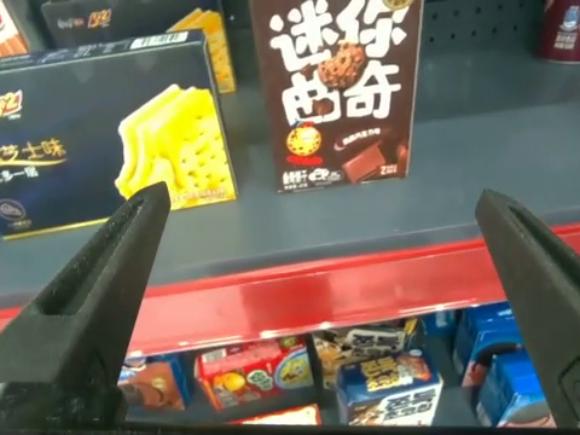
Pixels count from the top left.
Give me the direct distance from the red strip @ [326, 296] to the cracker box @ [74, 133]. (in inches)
6.9
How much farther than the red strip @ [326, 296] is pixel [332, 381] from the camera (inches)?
13.2
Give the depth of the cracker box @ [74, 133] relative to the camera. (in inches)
9.2
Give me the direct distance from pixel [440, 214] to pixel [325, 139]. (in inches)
3.4
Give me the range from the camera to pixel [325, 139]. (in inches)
10.1
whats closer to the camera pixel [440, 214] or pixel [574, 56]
pixel [440, 214]
